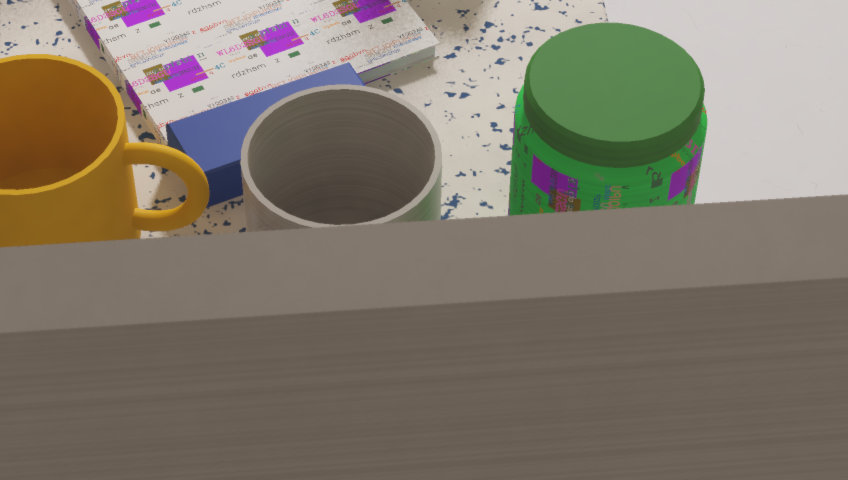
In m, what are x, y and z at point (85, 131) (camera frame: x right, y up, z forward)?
(-0.161, 0.052, 0.953)

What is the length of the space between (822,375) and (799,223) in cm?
3.3

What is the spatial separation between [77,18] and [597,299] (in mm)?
738

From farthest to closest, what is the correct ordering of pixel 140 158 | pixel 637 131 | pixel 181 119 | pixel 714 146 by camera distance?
pixel 714 146
pixel 181 119
pixel 140 158
pixel 637 131

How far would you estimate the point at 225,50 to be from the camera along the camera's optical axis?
1.025m

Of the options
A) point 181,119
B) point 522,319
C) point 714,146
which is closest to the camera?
point 522,319

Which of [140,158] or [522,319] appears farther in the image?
[140,158]

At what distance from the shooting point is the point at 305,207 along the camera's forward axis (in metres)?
0.953

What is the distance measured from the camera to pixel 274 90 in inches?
38.78

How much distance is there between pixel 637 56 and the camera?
0.826m

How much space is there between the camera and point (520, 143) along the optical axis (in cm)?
82.5

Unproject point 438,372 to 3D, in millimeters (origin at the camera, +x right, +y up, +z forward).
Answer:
(3, -25, 371)

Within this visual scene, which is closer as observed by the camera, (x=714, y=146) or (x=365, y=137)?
(x=365, y=137)

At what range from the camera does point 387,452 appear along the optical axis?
15.31 inches

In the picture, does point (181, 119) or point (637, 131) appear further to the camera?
point (181, 119)

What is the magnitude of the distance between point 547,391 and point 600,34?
1.548 feet

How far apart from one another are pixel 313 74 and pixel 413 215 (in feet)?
0.527

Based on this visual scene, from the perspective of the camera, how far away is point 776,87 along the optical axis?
1960 millimetres

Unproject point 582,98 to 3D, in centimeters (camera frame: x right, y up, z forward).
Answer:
(6.4, 5.7, 80.9)

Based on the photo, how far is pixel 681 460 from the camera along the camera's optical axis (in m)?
0.400

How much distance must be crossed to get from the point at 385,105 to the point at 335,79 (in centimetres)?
9.4

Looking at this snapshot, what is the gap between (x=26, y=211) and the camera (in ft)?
2.869

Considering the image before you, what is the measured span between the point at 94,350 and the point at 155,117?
64.5cm
